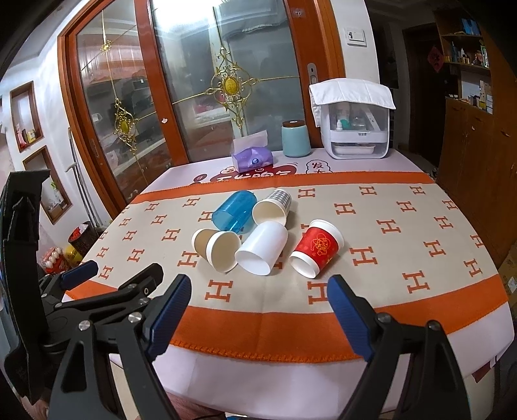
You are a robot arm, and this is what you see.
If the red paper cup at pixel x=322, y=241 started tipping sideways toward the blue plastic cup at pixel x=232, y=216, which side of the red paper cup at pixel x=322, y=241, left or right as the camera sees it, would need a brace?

left

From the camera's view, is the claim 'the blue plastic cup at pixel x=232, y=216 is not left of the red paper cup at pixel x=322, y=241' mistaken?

yes

